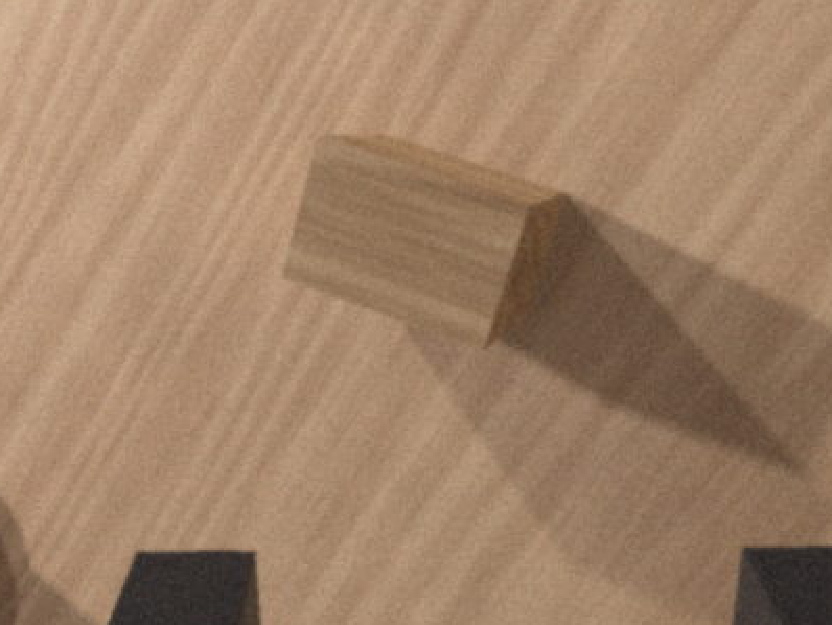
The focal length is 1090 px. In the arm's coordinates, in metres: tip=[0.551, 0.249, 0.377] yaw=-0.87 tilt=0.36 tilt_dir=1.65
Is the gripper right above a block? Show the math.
Block: pixel (421, 237)
Going straight down, the gripper lands at: (668, 285)
Offset right in the image ≈ -0.074 m
Offset up in the image ≈ 0.023 m
Image right, in the arm's axes = (cos(yaw), sin(yaw)) = (cos(-0.87), sin(-0.87)) = (0.645, -0.764)
Image up, in the arm's axes = (-sin(yaw), cos(yaw)) = (0.764, 0.645)
Move = offset right × image right + offset up × image up = -0.074 × (0.645, -0.764) + 0.023 × (0.764, 0.645) = (-0.030, 0.071) m
Target = tip + move = (0.551, 0.249) + (-0.030, 0.071) = (0.521, 0.320) m
Length of the move = √((-0.030)² + 0.071²) = 0.077 m
Lined up (within 0.02 m)? 0.077 ≥ 0.02, so no
